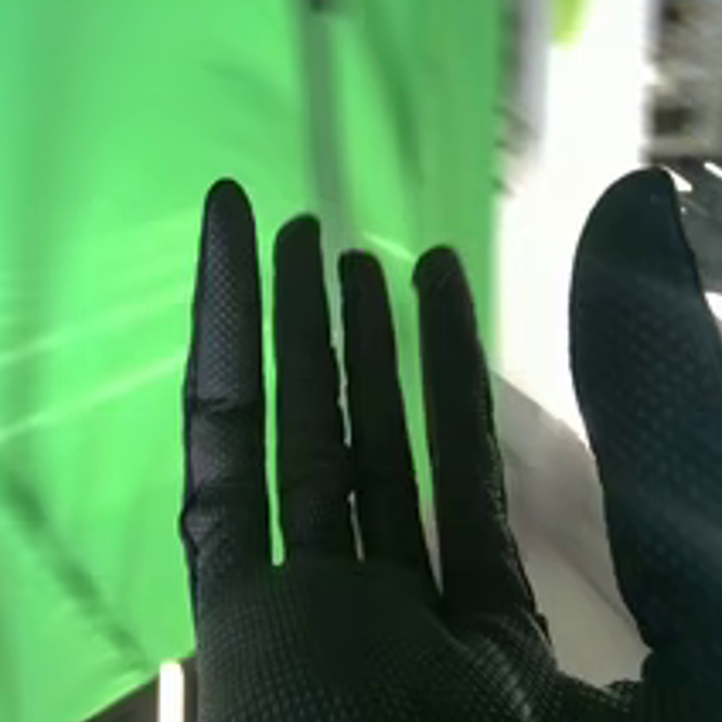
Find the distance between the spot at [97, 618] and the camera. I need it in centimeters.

The estimated depth of the spot at [97, 618] from the camera is 111.2 centimeters.

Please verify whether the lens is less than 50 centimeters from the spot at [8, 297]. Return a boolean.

False

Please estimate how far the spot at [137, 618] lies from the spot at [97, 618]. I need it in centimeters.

The segment joining the spot at [137, 618] and the spot at [97, 618] has a length of 10.3 centimeters.

